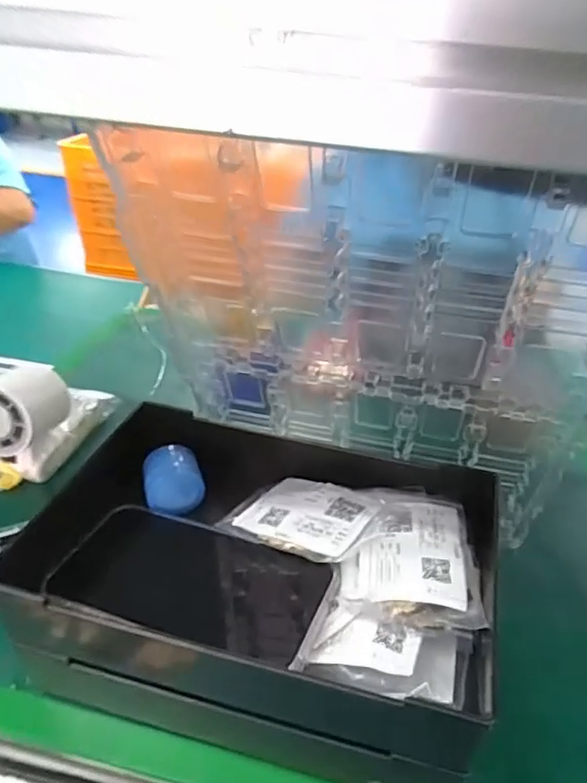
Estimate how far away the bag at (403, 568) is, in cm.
33.0
